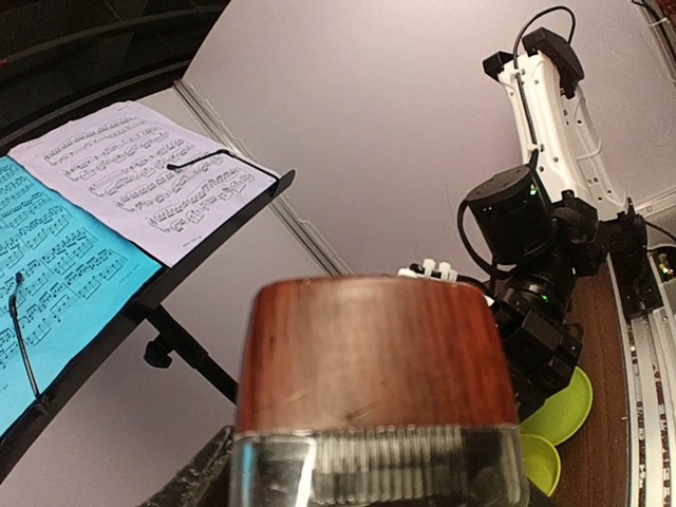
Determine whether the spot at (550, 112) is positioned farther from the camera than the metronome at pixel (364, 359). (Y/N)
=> Y
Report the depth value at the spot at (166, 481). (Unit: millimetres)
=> It's roughly 578 mm from the lens.
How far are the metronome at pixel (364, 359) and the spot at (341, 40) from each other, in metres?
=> Roughly 0.800 m in a straight line.
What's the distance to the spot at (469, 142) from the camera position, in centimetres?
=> That's 70.5 cm.
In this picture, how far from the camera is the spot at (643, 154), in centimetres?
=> Depth: 52.7 cm.
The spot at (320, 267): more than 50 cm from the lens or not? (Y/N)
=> Y
